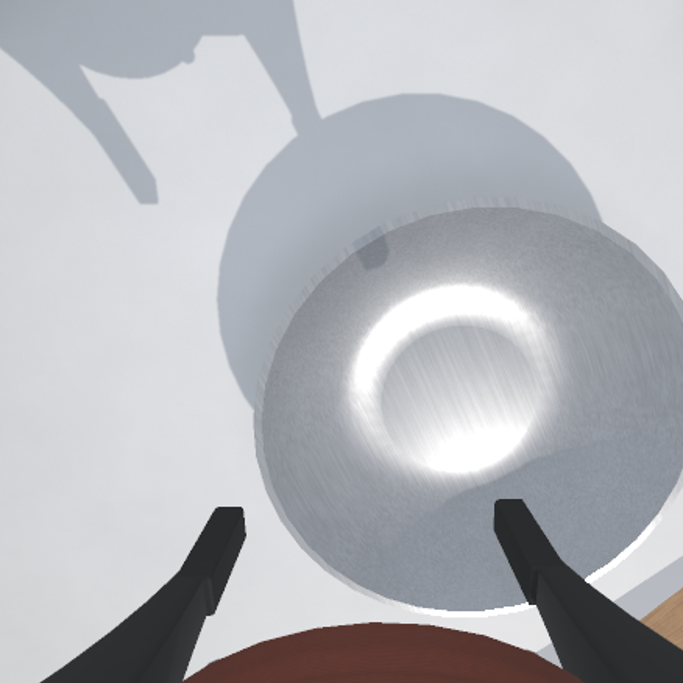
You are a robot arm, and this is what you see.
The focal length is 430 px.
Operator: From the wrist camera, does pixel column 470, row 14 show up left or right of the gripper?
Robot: Right
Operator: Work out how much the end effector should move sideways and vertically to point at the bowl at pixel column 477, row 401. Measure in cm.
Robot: Right 4.9 centimeters and up 0.2 centimeters
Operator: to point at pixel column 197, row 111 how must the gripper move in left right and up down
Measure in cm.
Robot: Left 6.4 centimeters and up 11.8 centimeters
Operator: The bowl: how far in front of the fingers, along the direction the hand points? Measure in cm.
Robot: 8.3 centimeters
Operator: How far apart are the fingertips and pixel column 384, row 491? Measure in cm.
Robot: 8.9 centimeters
